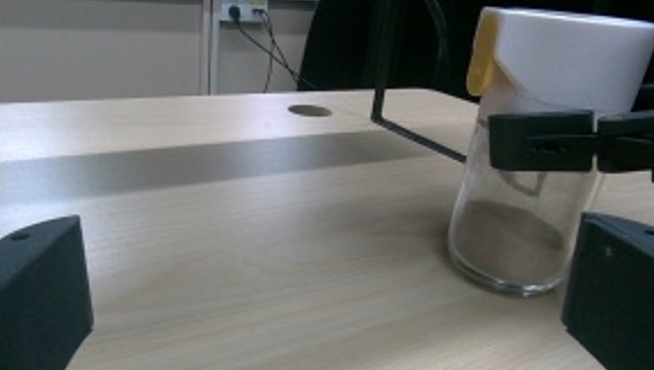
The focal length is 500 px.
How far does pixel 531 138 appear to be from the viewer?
242mm

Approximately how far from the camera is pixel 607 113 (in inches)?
9.35

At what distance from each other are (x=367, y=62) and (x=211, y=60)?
1.817 feet

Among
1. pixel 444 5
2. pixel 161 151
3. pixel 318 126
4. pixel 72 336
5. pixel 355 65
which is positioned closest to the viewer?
pixel 72 336

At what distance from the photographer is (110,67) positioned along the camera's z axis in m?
1.60

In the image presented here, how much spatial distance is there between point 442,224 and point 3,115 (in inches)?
18.04

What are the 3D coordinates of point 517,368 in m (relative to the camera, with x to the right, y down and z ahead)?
(0.089, 0.087, 0.240)

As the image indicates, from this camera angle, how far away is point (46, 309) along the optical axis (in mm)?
73

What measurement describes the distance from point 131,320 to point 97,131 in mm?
319

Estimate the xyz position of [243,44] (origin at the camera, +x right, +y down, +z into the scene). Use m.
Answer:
(-0.311, -0.519, 1.821)

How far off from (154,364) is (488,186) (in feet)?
0.62

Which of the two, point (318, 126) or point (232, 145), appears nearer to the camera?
point (232, 145)

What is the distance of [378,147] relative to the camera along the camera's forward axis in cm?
54.8

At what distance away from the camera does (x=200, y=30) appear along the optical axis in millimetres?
1716

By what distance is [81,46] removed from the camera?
1526mm

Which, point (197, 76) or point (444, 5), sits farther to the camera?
point (197, 76)

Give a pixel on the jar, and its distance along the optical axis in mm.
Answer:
[524, 236], 274 mm

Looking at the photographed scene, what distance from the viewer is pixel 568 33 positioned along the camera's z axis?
0.23m
